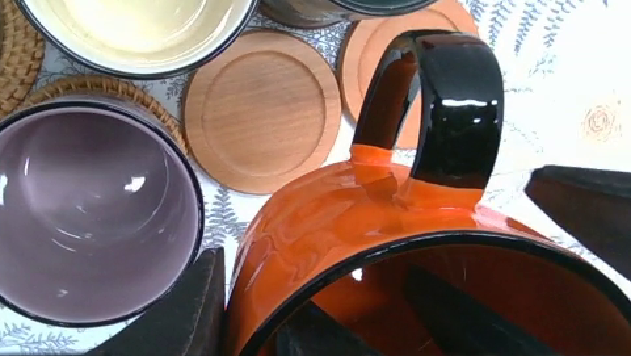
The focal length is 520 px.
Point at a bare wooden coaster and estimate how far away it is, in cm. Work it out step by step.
Position in the image: (261, 112)
Opposite edges: (201, 164), (326, 63)
Span in pixels = sqrt((326 - 201)^2 + (164 - 63)^2) = 161 px
True span ≈ 8.8 cm
Distance = focal length * true span / span in pixels = 520 * 8.8 / 161 = 28.4 cm
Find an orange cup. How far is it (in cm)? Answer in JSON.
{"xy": [366, 241], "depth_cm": 9.0}
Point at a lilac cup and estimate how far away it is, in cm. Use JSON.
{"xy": [79, 214], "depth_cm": 27.2}
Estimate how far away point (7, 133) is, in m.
0.180
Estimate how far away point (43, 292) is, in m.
0.209
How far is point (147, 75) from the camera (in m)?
0.181
